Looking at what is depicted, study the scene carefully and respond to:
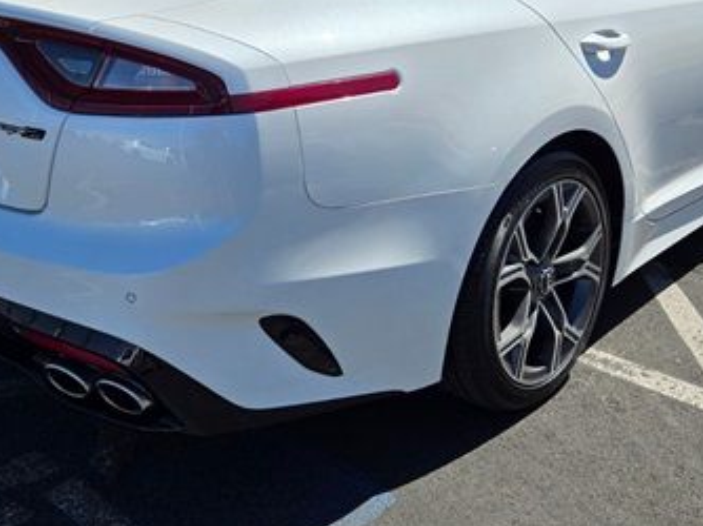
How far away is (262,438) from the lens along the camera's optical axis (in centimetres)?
277

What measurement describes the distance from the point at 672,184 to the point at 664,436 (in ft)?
3.07

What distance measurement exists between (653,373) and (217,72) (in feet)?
6.41

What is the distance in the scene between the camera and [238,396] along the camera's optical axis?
209cm

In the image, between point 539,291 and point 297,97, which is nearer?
point 297,97

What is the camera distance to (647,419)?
287 centimetres

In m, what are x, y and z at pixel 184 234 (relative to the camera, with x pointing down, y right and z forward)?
(-0.06, -0.35, 1.92)

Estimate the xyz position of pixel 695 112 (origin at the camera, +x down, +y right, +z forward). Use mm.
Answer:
(-530, 1210, 3208)

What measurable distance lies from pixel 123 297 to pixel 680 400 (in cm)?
186

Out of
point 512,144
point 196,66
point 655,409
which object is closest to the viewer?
point 196,66

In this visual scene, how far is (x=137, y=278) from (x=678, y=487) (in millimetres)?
1579

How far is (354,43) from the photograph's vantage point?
6.75ft

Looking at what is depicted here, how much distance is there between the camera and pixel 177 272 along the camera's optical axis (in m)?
1.92

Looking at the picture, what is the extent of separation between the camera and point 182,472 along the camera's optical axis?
2.61 meters

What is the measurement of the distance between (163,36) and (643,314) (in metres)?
2.32

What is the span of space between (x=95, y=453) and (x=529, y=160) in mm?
1464

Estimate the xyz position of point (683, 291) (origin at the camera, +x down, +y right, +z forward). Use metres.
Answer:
(0.11, 1.32, 3.70)

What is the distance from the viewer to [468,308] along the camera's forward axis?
2454mm

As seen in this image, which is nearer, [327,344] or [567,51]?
[327,344]

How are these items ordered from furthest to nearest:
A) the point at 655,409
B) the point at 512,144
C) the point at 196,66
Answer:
the point at 655,409 → the point at 512,144 → the point at 196,66

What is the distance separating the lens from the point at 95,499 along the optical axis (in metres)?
2.48

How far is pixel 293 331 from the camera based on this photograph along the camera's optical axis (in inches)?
82.2

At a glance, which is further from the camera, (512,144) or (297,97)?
(512,144)
